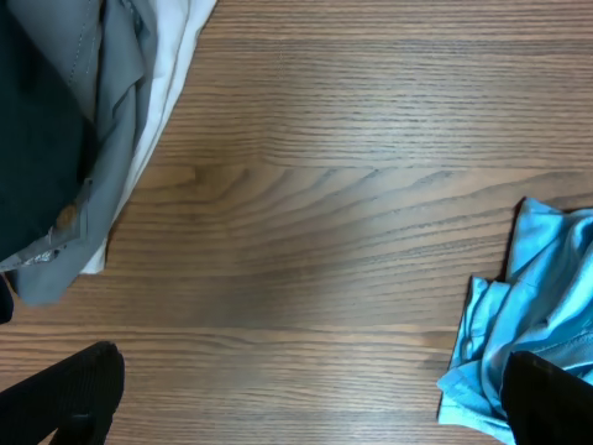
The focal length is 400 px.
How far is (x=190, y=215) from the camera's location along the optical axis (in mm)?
301

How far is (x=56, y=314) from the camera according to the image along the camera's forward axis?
1.039 ft

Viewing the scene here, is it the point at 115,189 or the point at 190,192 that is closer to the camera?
the point at 115,189

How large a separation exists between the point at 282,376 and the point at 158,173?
0.18 m

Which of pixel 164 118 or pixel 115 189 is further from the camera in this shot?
pixel 164 118

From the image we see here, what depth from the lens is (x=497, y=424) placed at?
11.62 inches

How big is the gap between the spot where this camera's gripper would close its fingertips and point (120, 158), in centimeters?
20.6

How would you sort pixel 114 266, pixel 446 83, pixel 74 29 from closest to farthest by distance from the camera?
pixel 74 29, pixel 446 83, pixel 114 266

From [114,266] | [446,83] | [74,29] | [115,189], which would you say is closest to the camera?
[74,29]

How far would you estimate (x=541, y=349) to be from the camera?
0.26m

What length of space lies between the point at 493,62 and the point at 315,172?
148 millimetres

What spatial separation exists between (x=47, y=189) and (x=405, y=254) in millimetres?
228

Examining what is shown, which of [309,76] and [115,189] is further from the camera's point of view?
[309,76]

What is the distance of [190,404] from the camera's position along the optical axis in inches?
12.69

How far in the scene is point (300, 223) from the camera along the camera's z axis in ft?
0.98

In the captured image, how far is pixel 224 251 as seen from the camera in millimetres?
304

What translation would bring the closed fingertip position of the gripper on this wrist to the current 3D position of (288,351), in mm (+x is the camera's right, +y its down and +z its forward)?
(-10, 66, 218)

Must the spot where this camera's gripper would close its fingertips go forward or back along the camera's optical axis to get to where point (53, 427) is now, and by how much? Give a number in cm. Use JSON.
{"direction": "back", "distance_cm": 2.1}

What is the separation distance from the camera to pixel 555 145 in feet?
0.93

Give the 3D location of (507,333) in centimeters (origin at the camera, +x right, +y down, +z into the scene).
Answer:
(15.3, 8.0, 28.2)

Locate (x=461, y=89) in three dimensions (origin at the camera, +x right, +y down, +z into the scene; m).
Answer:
(0.118, -0.095, 0.280)

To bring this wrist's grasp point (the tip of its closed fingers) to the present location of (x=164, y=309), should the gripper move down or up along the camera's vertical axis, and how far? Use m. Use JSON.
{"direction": "down", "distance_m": 0.033}

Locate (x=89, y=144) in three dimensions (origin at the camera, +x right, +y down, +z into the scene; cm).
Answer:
(-10.8, -4.1, 21.5)

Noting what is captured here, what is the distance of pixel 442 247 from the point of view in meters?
0.30

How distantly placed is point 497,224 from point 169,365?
27.4 centimetres

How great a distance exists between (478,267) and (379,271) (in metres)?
0.07

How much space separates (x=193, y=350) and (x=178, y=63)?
0.21 meters
